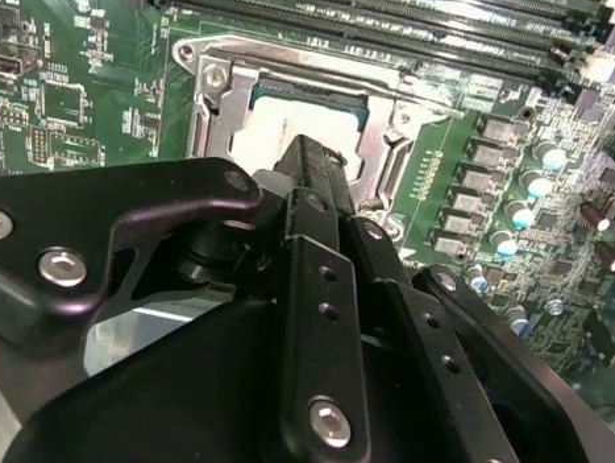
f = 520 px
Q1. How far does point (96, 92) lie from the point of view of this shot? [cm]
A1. 19.2 centimeters

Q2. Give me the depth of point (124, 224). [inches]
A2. 3.3 inches

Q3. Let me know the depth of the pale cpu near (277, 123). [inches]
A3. 7.5 inches

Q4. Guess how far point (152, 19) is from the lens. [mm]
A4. 177 millimeters

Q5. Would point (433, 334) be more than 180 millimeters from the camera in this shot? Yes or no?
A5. no

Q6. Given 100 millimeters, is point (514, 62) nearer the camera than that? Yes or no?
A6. no

